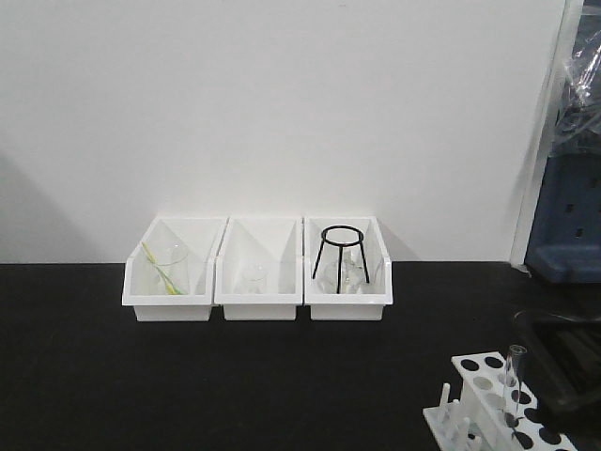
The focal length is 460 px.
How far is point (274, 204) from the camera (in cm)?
98.3
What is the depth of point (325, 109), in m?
0.894
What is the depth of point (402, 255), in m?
1.026
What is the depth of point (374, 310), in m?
0.825
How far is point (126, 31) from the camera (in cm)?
84.1
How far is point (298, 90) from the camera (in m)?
0.883
